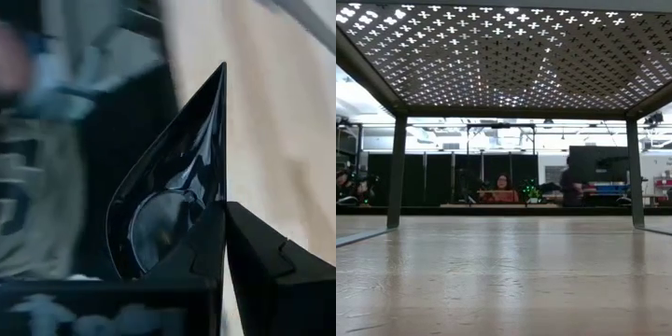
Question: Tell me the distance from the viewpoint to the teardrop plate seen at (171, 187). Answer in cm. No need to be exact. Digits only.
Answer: 13

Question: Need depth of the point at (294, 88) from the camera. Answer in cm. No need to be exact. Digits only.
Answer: 22

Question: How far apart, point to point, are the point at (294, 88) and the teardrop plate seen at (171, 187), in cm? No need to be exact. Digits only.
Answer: 15

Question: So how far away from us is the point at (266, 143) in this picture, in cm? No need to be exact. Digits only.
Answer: 24

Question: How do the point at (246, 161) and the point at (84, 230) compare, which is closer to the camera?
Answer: point at (246, 161)

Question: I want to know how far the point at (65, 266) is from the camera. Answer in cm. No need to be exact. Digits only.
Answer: 74

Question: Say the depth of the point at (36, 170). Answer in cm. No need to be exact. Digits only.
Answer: 72

